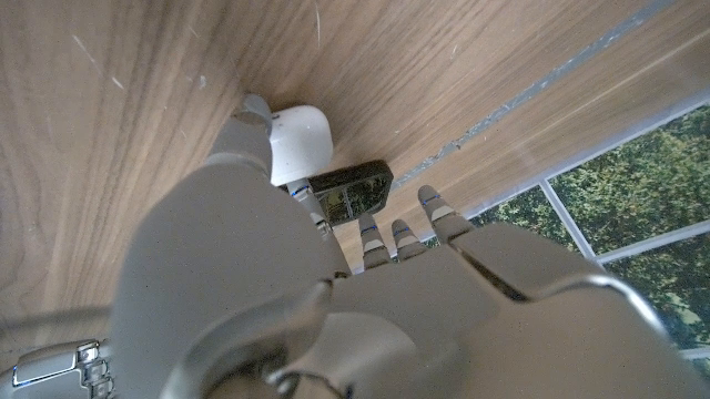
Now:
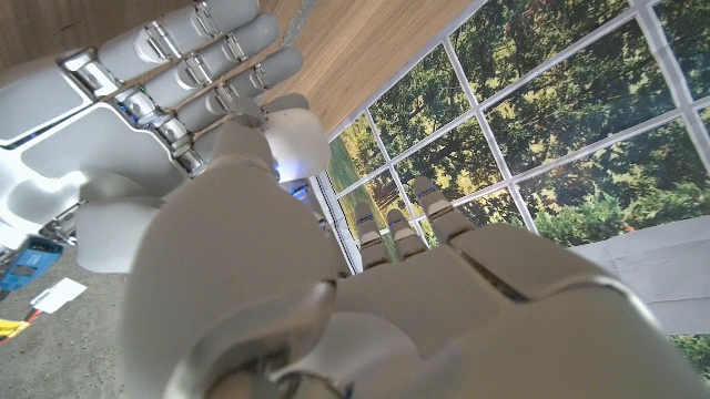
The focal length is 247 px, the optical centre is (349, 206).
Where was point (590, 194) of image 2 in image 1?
out of view
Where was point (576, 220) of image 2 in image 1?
out of view
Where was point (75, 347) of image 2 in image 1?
out of view
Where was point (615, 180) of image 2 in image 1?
out of view
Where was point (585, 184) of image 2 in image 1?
out of view
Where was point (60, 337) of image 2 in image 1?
out of view
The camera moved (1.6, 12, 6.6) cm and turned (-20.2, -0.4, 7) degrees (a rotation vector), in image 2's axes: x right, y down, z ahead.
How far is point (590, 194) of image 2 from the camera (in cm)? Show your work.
Match in image 1: out of view, so can't triangulate
Depth ≈ 36.6 cm
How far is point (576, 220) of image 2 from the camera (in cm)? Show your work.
Match in image 1: out of view, so can't triangulate
Depth ≈ 38.3 cm
